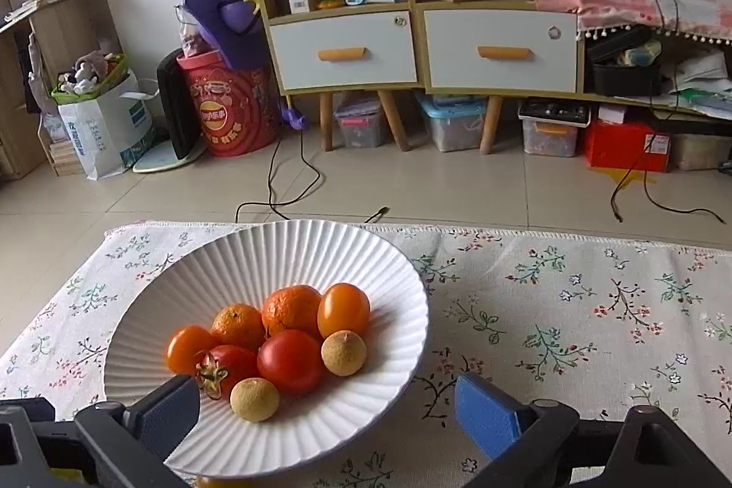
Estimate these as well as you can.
the brown round fruit located at column 342, row 353 vs the white ribbed plate located at column 253, row 261, which is further away
The white ribbed plate.
The brown round fruit located at column 342, row 353 width?
About 2.3 cm.
